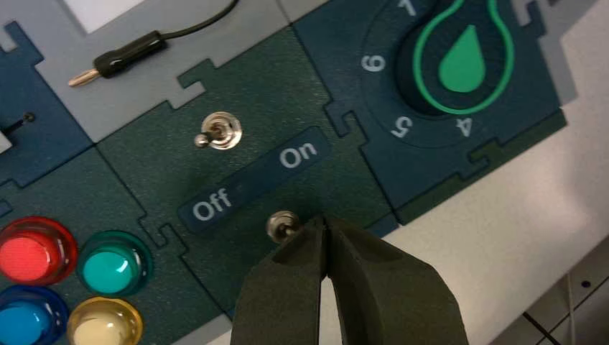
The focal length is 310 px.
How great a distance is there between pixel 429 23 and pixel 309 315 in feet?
0.36

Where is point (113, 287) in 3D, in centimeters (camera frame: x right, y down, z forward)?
(-8.2, 5.0, 13.4)

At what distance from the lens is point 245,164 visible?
0.14 metres

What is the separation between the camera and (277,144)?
0.453 ft

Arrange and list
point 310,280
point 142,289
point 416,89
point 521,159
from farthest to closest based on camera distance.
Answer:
point 521,159 > point 142,289 > point 416,89 > point 310,280

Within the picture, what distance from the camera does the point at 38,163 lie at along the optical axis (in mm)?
129

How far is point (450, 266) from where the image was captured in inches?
10.18

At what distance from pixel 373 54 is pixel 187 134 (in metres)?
0.09

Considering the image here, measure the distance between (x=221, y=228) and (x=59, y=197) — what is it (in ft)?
0.23

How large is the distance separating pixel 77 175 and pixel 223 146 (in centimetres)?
6.3

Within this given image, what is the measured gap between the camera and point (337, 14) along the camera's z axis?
130 millimetres

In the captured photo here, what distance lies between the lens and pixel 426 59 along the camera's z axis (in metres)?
0.12

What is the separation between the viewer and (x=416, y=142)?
0.474 ft

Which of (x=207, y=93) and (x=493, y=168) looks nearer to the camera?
(x=207, y=93)

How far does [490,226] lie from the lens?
0.26 metres

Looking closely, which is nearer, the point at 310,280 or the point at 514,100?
the point at 310,280

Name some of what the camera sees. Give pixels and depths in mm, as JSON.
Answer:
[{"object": "bottom switch", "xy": [282, 225], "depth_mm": 145}, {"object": "twin toggle", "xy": [217, 131], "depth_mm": 133}]

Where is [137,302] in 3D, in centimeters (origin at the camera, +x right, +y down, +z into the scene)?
(-7.9, 6.1, 14.6)
